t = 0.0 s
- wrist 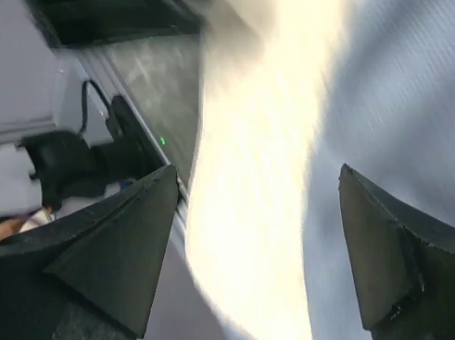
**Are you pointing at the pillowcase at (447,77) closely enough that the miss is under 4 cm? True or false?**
false

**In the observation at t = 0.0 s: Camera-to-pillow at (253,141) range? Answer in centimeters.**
approximately 25.3 cm

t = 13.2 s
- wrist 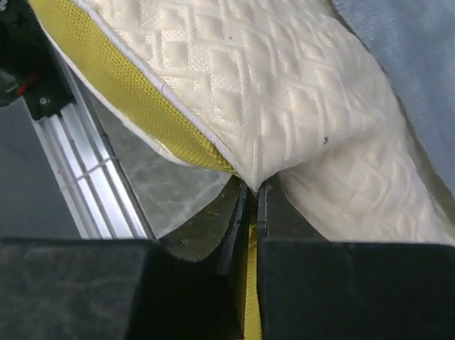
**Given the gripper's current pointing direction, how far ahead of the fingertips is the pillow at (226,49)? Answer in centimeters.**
approximately 2.0 cm

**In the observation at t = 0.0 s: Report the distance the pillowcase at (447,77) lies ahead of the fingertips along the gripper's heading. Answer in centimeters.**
approximately 4.2 cm

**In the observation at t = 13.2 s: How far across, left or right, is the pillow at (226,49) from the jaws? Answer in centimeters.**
1.0 cm left

